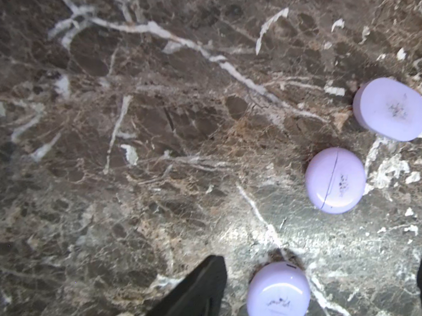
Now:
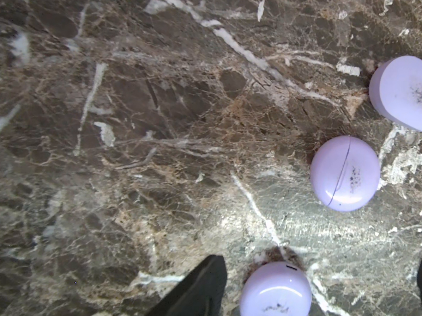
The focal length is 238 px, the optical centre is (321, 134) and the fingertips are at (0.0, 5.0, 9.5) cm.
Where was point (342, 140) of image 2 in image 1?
[331, 151]
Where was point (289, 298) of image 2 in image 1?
[290, 294]
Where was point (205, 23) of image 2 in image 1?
[212, 59]
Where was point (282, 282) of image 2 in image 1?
[283, 279]
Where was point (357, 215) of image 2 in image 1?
[349, 217]
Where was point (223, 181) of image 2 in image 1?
[230, 191]
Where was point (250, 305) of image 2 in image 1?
[255, 301]
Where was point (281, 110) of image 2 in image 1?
[277, 127]
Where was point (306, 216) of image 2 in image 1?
[303, 220]
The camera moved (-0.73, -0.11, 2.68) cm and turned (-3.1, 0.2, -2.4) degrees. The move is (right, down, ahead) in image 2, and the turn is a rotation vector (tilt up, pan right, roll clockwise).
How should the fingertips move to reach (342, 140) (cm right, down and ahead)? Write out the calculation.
In image 1: (331, 151)
Lens distortion: small
With the camera's turn undone = (331, 151) rotated by (3.1, -0.2, 2.4) degrees = (330, 138)
Parallax in x = 330 - 342 = -12 px
Pixels from centre = 330 - 321 = 9 px
Depth = (focal length × move right - pixels from centre × move ahead) / parallax = (238 × (-0.73) - 9 × 2.68) / (-12) = (-173.74 - 24.12) / (-12) = -197.86 / (-12) = 16.5 cm
Right of the camera = (x - centre x) × depth / focal length = (342 - 321) × 16.5 / 238 = 1.5 cm
Down from the camera = (y - centre y) × depth / focal length = (140 - 134) × 16.5 / 238 = 0.4 cm
Offset = (right, down, depth) - fingertips = (1.5, 0.4, 16.5) - (0.0, 5.0, 9.5) = (1.5, -4.6, 7.0) cm
Between the fingers? no
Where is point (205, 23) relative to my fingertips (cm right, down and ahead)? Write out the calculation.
In image 1: (212, 59)
Lens distortion: small, but non-square pixels can throw off triangulation
Estimated depth ≈ 15.0 cm
Right of the camera ≈ -7.3 cm
Down from the camera ≈ -6.5 cm
Offset = (right, down, depth) - fingertips = (-7.3, -6.5, 15.0) - (0.0, 5.0, 9.5) = (-7.3, -11.5, 5.5) cm
Between the fingers? no
